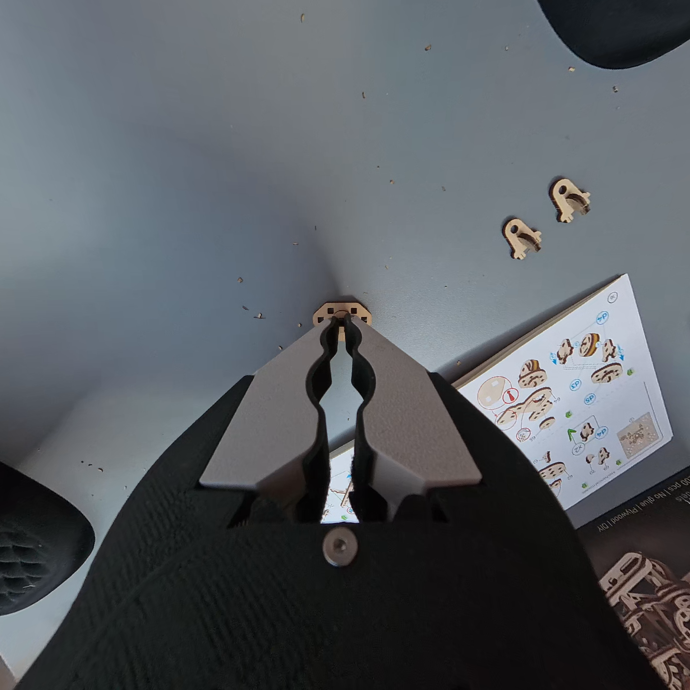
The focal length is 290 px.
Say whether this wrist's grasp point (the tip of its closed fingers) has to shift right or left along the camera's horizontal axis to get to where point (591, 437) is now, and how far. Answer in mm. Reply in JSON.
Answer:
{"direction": "right", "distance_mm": 169}

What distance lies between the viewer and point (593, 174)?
14.4 cm

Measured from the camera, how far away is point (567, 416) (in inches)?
7.39

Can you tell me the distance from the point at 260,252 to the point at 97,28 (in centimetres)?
9.9

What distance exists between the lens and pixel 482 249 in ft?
0.504

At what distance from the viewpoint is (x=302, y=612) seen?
0.141 ft

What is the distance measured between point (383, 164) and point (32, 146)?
154 millimetres

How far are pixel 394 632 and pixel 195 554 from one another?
34 millimetres

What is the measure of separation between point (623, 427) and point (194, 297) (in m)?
0.287

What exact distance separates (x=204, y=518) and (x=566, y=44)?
0.704 feet

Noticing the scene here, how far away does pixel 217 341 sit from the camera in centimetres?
16.3

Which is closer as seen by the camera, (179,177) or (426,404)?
(426,404)

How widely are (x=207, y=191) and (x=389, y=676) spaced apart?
167mm

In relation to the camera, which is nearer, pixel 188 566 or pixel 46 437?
pixel 188 566

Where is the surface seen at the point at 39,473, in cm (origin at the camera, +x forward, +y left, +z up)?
(18.6, 19.6, -8.2)

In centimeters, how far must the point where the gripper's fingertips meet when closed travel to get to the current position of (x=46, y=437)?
19.5

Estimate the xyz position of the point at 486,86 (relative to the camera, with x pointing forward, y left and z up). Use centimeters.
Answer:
(12.8, -6.3, 11.4)

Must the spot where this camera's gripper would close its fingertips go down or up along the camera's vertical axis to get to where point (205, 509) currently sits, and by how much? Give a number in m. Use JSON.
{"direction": "down", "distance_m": 0.047}

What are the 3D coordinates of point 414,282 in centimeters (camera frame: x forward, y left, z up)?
(15.8, -3.8, 3.4)

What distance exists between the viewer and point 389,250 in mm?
151

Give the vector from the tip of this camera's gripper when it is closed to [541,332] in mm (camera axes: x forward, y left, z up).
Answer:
(13, -114, -6)

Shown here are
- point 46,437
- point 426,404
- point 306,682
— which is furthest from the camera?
point 46,437

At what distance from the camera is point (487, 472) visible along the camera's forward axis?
0.217 ft

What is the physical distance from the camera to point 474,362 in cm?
17.8

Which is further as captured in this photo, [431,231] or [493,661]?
[431,231]

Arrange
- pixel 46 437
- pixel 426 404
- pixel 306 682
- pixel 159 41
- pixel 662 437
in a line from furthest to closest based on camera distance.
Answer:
pixel 662 437 → pixel 46 437 → pixel 159 41 → pixel 426 404 → pixel 306 682

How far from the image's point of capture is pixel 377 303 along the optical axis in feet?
0.528
